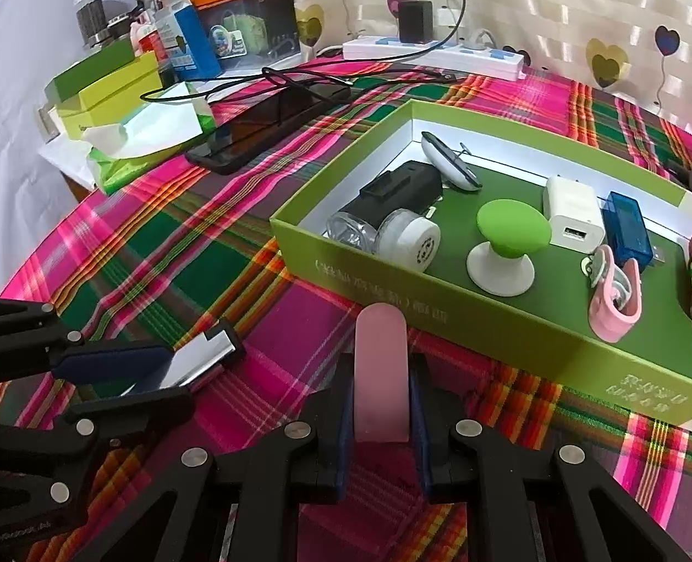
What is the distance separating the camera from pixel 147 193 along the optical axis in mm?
245

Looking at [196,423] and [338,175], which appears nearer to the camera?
[196,423]

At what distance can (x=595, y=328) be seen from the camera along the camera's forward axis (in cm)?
11.8

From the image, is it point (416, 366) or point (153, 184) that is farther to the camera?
point (153, 184)

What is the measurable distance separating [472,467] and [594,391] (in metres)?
0.07

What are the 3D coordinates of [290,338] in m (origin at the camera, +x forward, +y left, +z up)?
(0.143, 0.024, -0.025)

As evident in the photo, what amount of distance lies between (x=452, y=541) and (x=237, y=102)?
0.43m

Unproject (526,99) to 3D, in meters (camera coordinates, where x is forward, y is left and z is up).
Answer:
(0.283, -0.187, 0.193)

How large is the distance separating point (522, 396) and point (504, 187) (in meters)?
0.13

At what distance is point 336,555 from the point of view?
0.282ft

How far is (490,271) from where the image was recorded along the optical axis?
141 mm

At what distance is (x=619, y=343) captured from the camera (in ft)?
0.37

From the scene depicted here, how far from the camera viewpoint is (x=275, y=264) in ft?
0.56

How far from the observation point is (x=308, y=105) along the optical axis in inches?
11.12

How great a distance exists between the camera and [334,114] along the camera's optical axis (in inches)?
11.14

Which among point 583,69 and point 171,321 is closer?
point 171,321

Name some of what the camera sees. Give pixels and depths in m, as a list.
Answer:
- flat pink clip (380, 378): 0.104 m
- green knob stand (511, 229): 0.124 m
- blue stick (625, 229): 0.135 m
- green box (490, 316): 0.104 m
- white charger (572, 218): 0.138 m
- black flashlight (386, 206): 0.155 m

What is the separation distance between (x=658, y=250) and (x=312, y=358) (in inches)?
7.59
